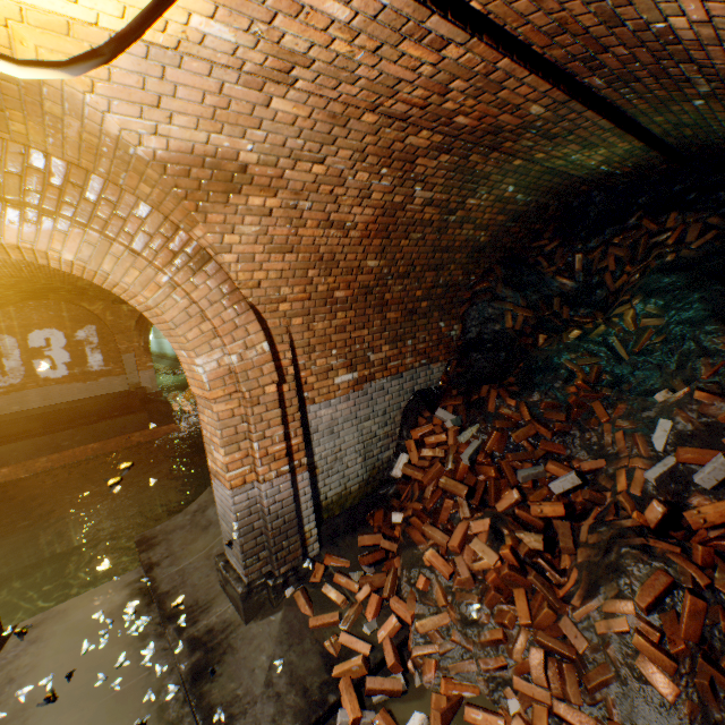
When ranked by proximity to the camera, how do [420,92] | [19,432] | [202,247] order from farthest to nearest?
[19,432]
[202,247]
[420,92]

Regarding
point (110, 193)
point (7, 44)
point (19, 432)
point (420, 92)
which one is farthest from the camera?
point (19, 432)

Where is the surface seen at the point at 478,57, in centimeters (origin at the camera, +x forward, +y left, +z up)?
(204, -65, 172)

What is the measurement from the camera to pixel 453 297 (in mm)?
5926

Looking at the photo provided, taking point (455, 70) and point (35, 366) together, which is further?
point (35, 366)

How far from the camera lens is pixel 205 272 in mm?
3357

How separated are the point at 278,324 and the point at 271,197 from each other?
4.40 ft

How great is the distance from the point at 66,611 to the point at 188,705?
2.90 metres

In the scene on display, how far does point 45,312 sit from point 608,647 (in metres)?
18.6

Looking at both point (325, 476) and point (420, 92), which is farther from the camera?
point (325, 476)

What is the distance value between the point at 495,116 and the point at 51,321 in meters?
17.4

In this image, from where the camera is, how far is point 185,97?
2125mm

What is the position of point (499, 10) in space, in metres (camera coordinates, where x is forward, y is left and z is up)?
(1.84, -0.69, 1.79)

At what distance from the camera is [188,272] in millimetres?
3275

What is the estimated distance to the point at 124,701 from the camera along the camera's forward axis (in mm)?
3438

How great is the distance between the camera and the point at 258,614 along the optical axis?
3.96 m

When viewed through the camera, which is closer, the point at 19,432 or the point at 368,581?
the point at 368,581

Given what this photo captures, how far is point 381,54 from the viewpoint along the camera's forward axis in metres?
1.93

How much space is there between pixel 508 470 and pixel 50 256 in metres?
4.92

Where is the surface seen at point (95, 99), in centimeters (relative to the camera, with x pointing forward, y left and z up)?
(196, 144, 143)

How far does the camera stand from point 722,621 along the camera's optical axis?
2.41 metres

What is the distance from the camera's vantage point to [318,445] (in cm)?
462

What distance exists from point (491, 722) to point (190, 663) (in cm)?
283
